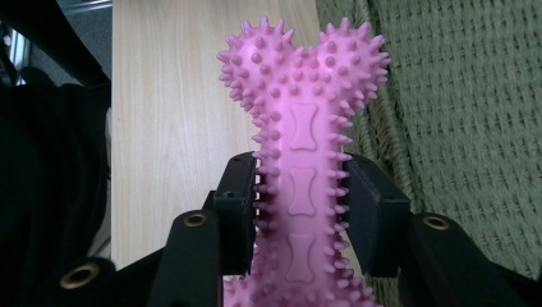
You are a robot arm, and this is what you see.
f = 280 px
- the surface at <330, 248> depth estimate: 0.07 m
- the surface at <285, 105> z distance from camera: 0.08 m
- the surface at <51, 251> rearward offset from the surface at <472, 192>: 0.08 m
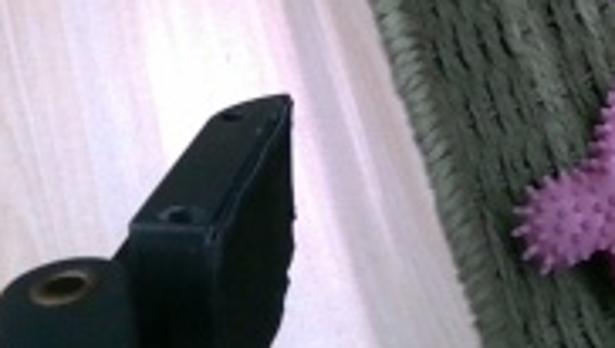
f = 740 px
- the surface at <498, 251> depth estimate: 0.24 m
- the surface at <579, 204> z distance from camera: 0.21 m
- the surface at <62, 194> rearward offset from the surface at <505, 55>: 0.05 m
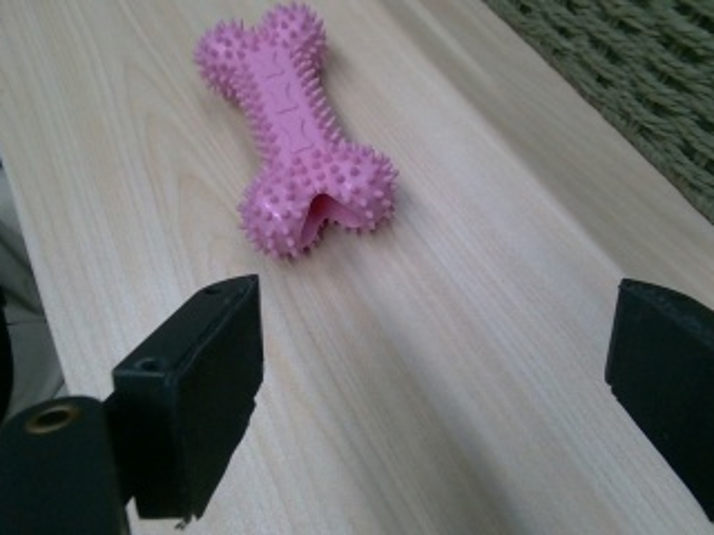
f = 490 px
- the surface at <608, 444> depth estimate: 0.15 m
- the surface at <467, 302> z distance from camera: 0.17 m
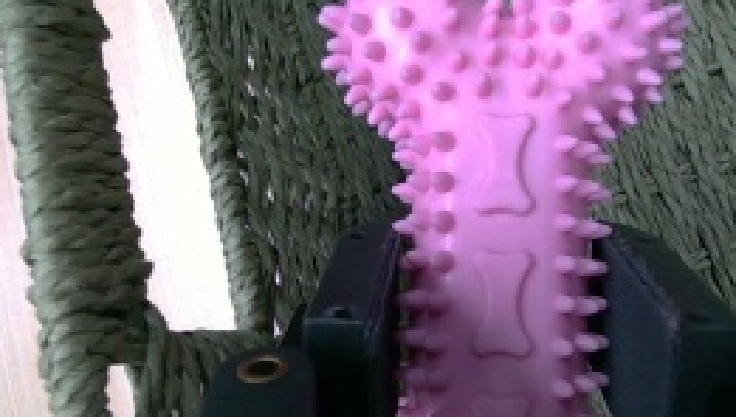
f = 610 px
- the surface at <461, 7> depth estimate: 0.08 m
- the surface at <305, 266> z distance from camera: 0.15 m
